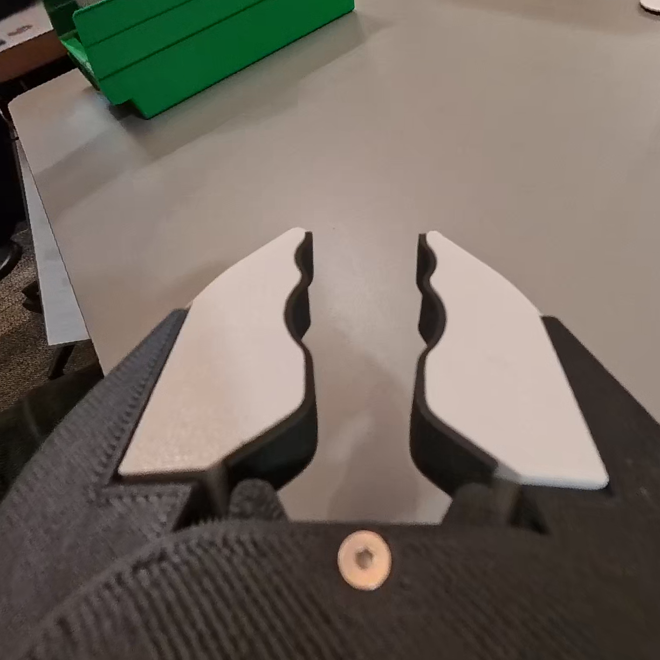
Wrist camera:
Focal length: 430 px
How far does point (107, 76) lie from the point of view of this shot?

It's roughly 0.365 meters from the lens.

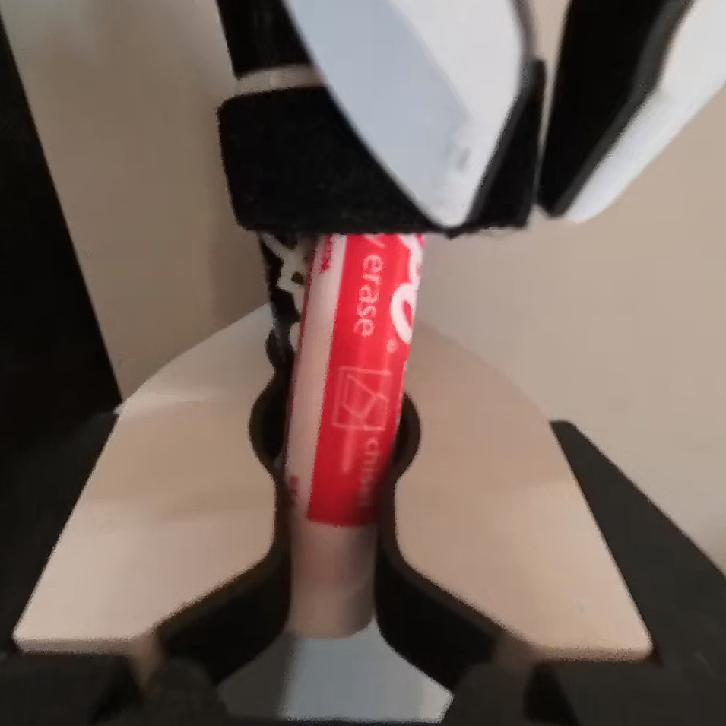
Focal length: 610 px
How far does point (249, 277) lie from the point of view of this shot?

It's roughly 0.165 meters from the lens.

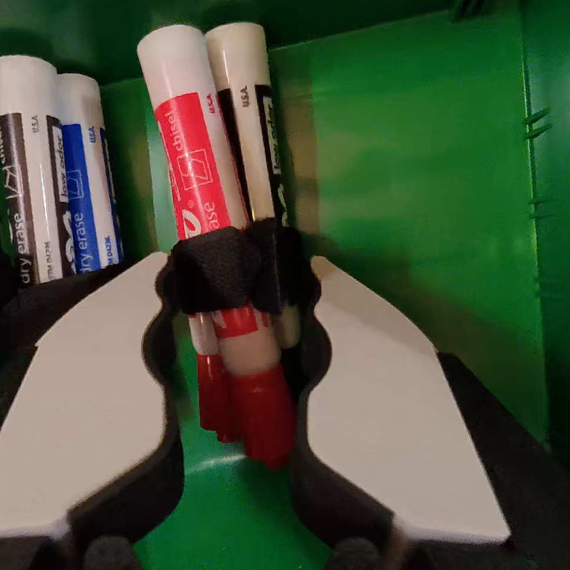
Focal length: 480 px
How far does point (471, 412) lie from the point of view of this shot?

It's roughly 0.083 meters from the lens.

